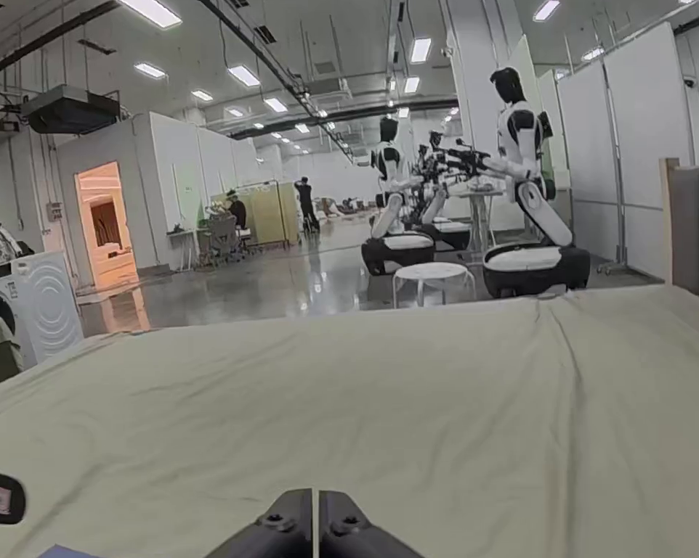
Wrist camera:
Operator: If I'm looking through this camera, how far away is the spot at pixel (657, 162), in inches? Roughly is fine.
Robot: 94 inches.
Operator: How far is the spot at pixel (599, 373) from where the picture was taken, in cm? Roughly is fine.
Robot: 60 centimeters.
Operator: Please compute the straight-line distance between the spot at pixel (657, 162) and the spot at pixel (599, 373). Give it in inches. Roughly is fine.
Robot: 108 inches.
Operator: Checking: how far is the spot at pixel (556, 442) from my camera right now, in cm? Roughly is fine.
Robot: 44 centimeters.
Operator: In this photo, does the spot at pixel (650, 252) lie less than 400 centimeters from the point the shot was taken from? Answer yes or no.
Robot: Yes.
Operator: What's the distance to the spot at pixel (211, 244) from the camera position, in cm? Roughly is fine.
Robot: 730 centimeters.
